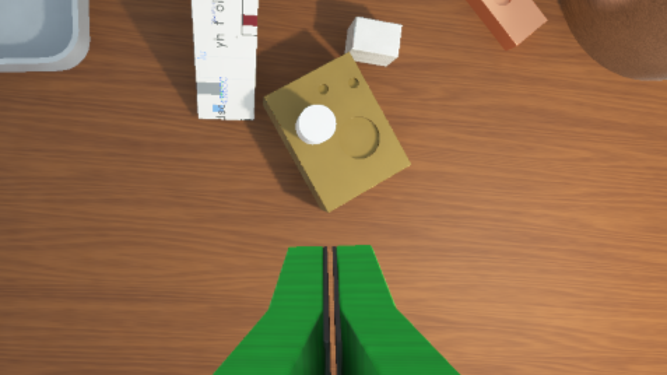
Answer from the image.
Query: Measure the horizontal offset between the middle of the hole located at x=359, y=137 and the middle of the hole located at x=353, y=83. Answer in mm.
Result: around 55 mm
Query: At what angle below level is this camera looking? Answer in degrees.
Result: around 80°
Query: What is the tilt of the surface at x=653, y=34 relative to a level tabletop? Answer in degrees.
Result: around 85°
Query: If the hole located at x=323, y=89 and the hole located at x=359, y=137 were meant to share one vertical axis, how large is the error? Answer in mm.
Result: around 60 mm
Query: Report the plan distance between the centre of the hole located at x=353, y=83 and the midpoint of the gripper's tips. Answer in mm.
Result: around 147 mm
